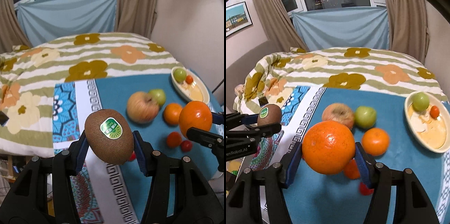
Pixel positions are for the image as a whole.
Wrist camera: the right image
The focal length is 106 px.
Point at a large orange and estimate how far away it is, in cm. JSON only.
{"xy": [327, 147], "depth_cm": 9.5}
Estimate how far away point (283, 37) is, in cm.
116.7
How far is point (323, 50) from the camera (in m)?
1.038
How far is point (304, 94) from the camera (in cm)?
36.4
